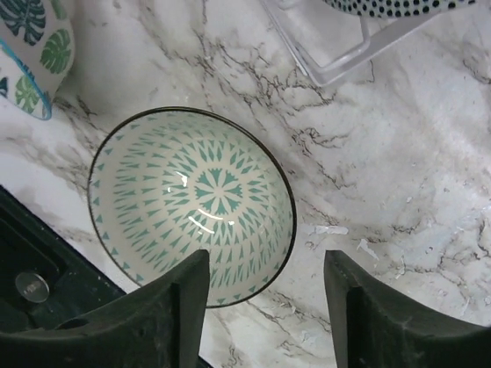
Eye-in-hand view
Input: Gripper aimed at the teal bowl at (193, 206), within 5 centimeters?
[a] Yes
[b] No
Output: b
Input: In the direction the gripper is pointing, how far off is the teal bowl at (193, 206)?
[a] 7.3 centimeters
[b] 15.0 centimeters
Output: a
